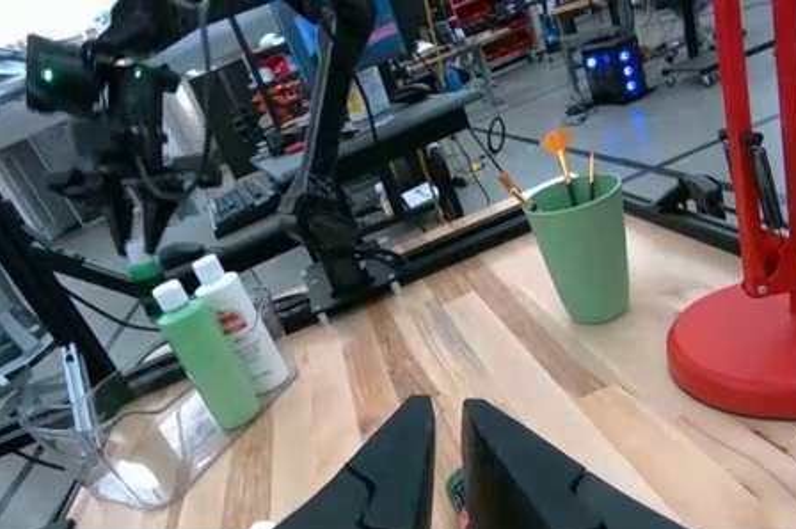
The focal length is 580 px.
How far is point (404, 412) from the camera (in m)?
0.094
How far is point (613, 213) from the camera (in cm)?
49.0
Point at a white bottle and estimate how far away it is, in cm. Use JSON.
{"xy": [222, 293], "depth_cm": 59.9}
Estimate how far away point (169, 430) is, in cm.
67.2
